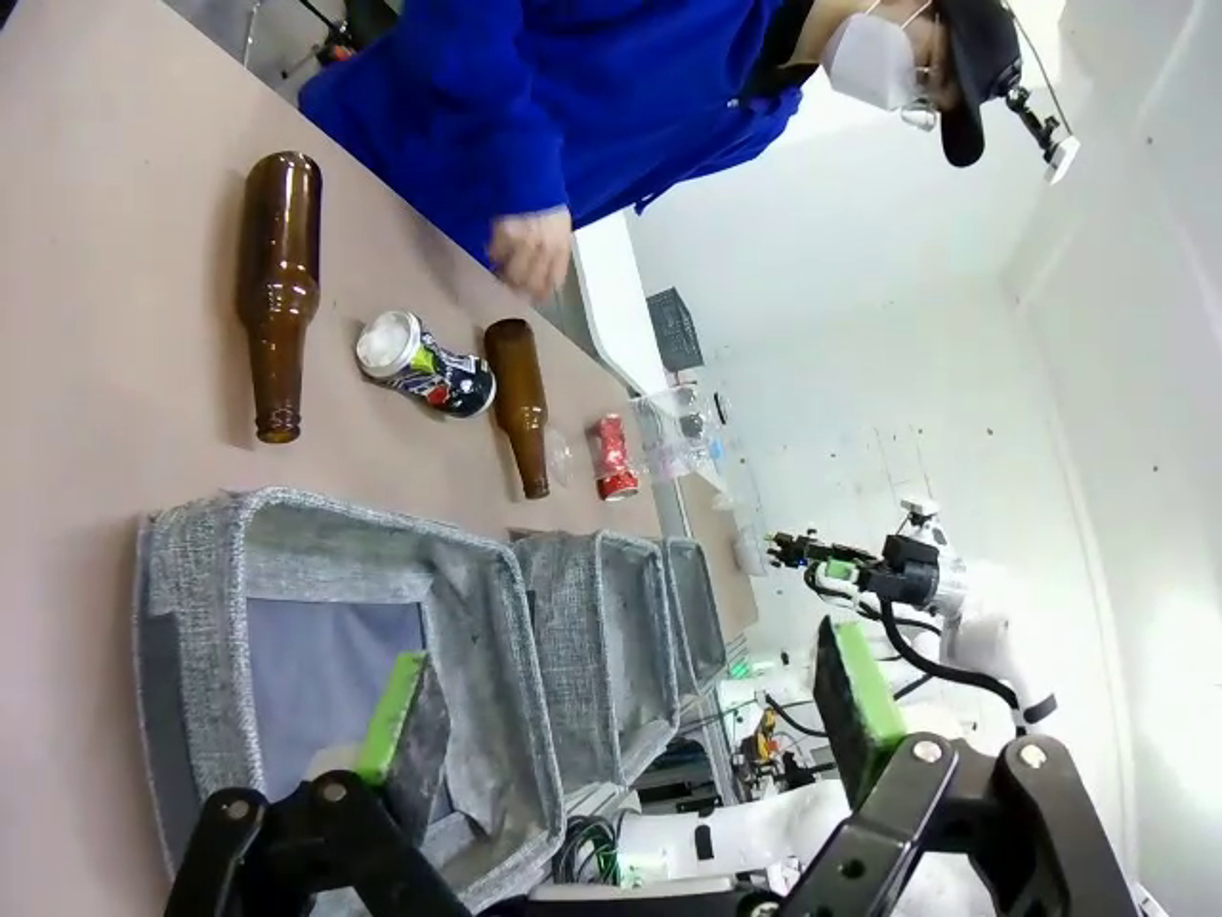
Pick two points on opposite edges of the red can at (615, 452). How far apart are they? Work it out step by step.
Actual size ≈ 12.9 cm
Edge pixels: (613, 415), (619, 498)
Size in pixels = √((619 − 613)² + (498 − 415)²) = 83 px
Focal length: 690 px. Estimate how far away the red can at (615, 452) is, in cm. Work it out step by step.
Distance = focal length × actual size ÷ size in pixels = 690 × 12.9 ÷ 83 = 107.2 cm
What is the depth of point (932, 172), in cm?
240.4
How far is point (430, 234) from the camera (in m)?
0.68
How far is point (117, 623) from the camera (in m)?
0.25
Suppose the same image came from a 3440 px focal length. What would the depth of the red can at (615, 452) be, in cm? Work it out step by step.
Distance = focal length × actual size ÷ size in pixels = 3440 × 12.9 ÷ 83 = 534.7 cm
